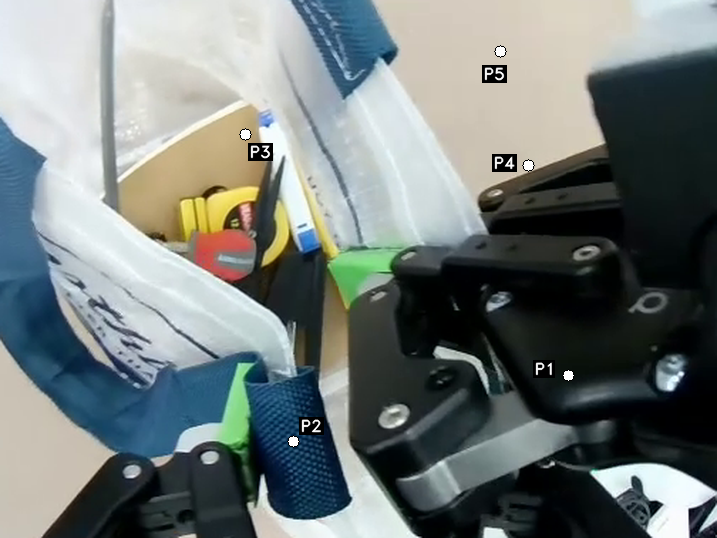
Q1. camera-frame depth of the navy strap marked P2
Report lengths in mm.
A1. 122

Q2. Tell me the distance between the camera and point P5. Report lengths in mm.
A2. 478

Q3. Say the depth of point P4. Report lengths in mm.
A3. 501

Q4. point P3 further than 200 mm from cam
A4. yes

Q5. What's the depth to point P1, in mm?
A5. 70

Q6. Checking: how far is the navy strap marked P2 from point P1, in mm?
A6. 75

